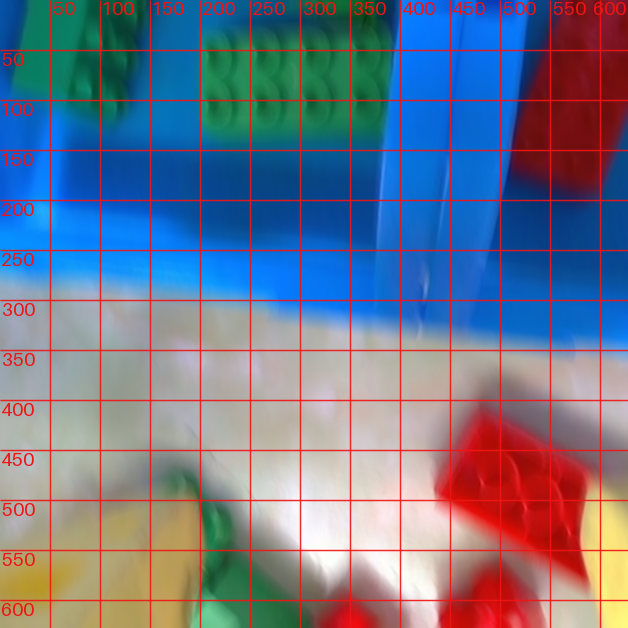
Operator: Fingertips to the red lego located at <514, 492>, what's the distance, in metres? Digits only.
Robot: 0.111
